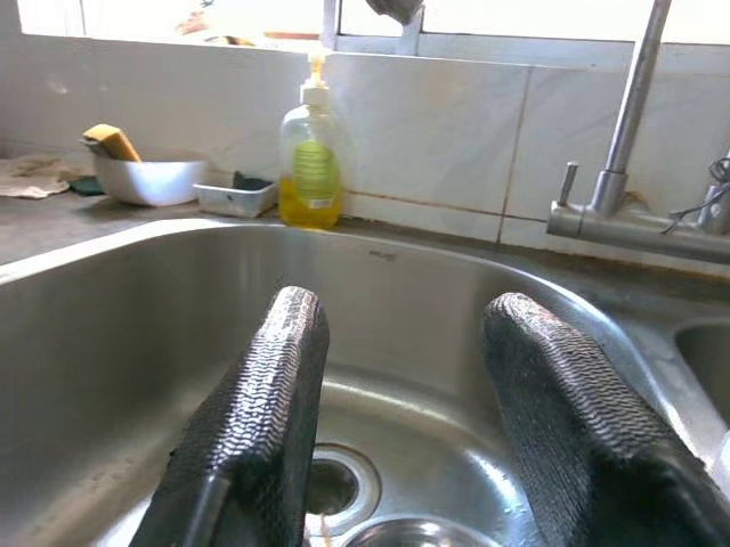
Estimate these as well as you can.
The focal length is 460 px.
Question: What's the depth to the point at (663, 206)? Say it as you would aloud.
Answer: Forty-six centimetres

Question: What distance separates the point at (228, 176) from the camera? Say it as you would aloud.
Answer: Fifty-nine centimetres

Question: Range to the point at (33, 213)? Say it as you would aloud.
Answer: Forty-eight centimetres

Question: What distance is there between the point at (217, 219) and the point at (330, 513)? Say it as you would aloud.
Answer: Thirty-two centimetres

